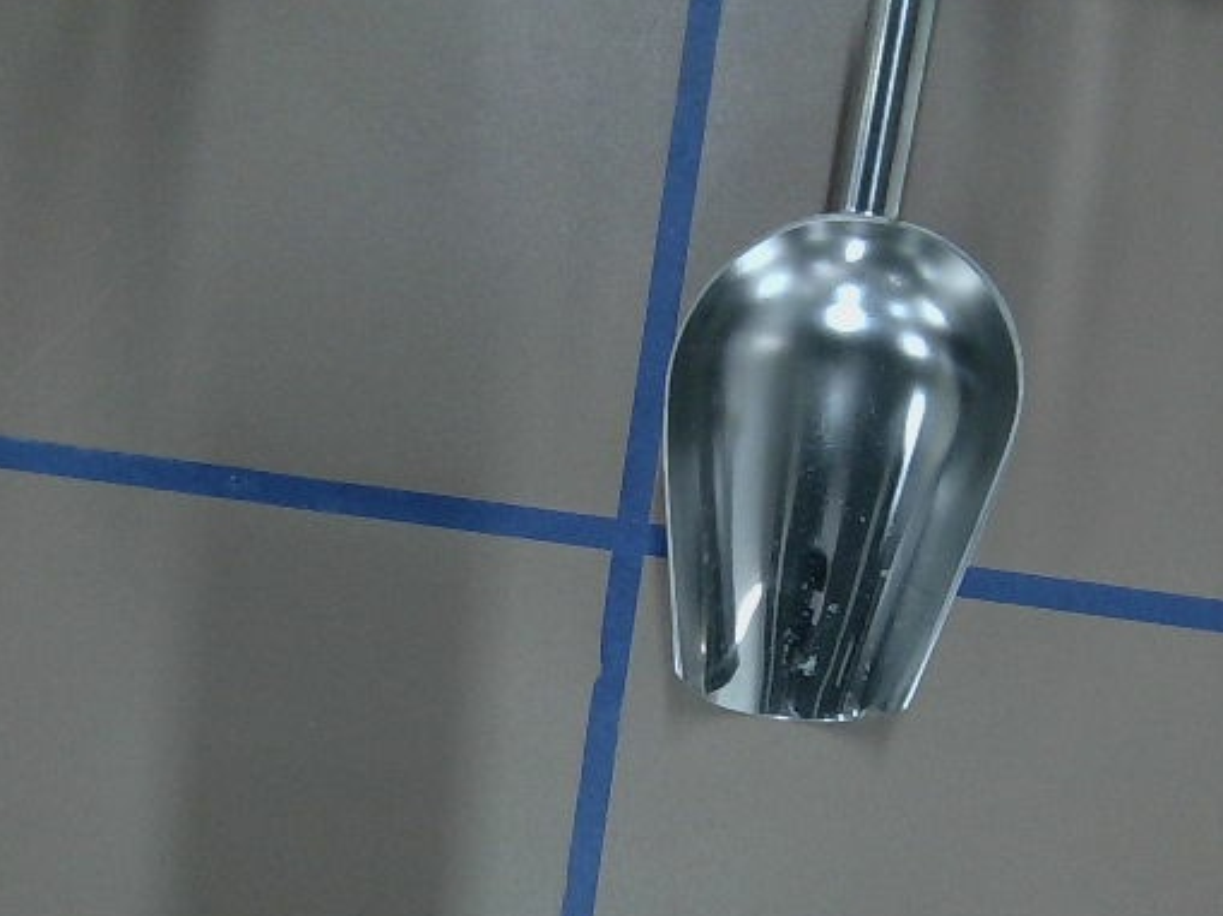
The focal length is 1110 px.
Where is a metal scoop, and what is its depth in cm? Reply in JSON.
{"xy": [844, 381], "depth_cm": 30.0}
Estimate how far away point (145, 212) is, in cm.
33.8
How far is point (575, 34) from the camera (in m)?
0.337
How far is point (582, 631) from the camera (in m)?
0.344
